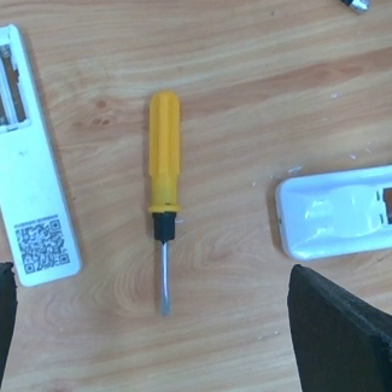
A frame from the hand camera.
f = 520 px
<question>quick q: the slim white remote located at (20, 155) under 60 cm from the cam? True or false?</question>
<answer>true</answer>
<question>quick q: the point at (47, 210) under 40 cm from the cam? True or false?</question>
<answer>true</answer>
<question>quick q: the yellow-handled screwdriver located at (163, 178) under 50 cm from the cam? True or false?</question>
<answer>true</answer>
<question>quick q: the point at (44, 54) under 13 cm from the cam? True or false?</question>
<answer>false</answer>
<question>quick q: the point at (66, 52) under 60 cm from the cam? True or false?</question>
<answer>true</answer>
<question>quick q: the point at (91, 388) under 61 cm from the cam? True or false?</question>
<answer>true</answer>
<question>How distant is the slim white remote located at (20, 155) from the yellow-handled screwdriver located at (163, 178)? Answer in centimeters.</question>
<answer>approximately 8.3 cm</answer>
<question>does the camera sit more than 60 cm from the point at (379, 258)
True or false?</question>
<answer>false</answer>
